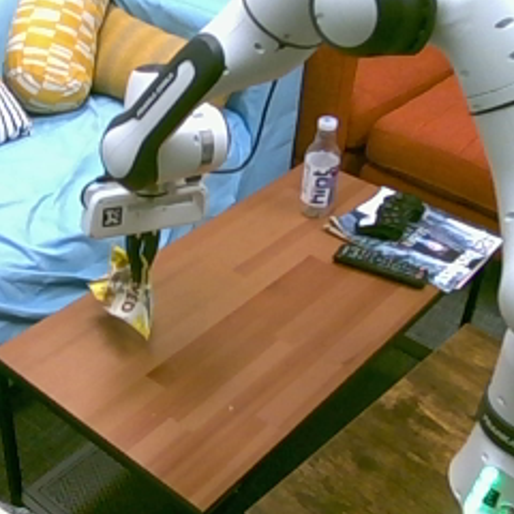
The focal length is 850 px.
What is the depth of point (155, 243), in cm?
132.6
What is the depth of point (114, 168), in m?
1.100
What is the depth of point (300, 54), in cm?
96.3
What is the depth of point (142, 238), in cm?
131.1
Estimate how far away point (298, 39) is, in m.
0.929
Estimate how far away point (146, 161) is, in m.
1.071
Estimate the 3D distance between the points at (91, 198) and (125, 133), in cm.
18.6
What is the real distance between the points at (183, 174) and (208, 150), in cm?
4.7
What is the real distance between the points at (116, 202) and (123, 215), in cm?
2.6
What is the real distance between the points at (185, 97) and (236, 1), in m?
0.123
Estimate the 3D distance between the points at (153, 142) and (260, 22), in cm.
20.1
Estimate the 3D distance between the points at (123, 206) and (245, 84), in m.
0.335
